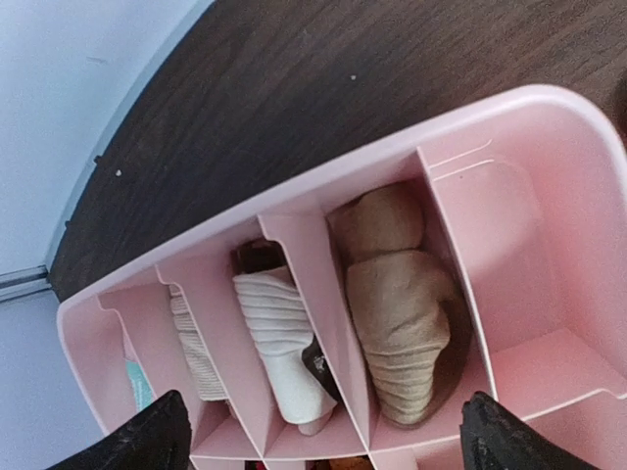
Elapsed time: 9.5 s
Q: Of the spot at (493, 71) and the spot at (211, 192), which is a longer way from the camera?
A: The spot at (211, 192), I'd say.
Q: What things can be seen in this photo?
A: Pink divided organizer, rolled socks, dark wood surface, black gripper tips
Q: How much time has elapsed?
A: The elapsed time is 9.5 s.
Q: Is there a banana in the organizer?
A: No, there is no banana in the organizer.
Q: Tell me which of the tan sock near (397, 323) and the pink tray near (509, 127) is more distant from the lens.
A: The tan sock is more distant.
Q: What is the direct line distance between the spot at (214, 175) and the tan sock near (397, 323) (inches)?
A: The distance is about 6.0 inches.
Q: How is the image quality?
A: Slightly soft and a bit grainy
Q: Between the pink tray near (509, 127) and the white sock near (279, 343), how far is it (inches)?
A: My estimate is 5.4 inches.
